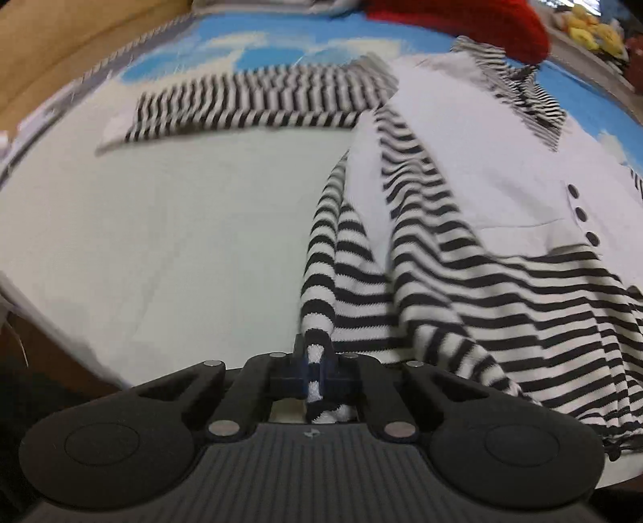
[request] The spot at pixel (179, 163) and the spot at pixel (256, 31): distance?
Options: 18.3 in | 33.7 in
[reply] 18.3 in
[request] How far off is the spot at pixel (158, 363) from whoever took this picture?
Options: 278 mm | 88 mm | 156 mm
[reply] 156 mm
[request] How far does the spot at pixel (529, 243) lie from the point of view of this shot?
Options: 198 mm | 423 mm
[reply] 198 mm
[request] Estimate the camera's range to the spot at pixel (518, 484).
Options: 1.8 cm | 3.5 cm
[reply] 3.5 cm
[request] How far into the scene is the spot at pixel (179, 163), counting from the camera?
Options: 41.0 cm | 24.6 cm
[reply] 24.6 cm
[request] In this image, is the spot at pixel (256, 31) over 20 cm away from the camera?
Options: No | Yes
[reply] Yes
